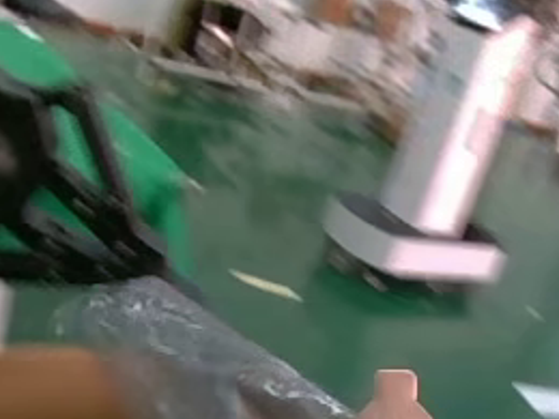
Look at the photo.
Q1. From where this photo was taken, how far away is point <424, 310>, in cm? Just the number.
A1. 339

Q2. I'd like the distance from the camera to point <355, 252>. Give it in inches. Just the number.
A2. 133

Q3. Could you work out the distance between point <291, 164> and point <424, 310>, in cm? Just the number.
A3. 179

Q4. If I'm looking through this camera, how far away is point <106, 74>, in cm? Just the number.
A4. 577

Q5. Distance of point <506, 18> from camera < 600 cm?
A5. Yes.

